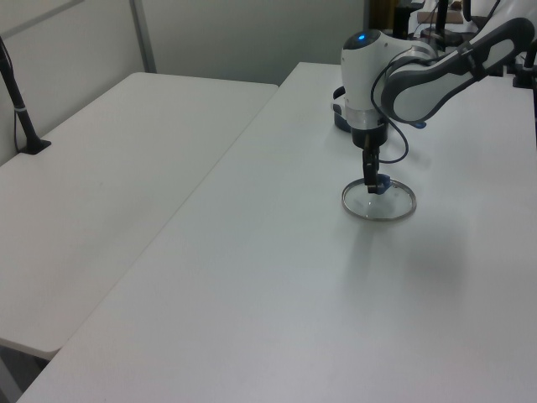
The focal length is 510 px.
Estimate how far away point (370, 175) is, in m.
1.076
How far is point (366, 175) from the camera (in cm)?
107.8
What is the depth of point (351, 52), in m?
0.933
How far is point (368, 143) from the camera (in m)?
1.060
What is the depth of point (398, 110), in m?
0.889
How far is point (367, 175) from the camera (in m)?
1.079
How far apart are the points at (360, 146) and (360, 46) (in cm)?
22.4
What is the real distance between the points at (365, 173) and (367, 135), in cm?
8.0
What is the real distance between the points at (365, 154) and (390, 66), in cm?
20.9
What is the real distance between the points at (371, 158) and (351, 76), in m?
0.194
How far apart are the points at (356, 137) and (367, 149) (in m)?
0.036
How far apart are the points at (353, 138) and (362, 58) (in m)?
0.197
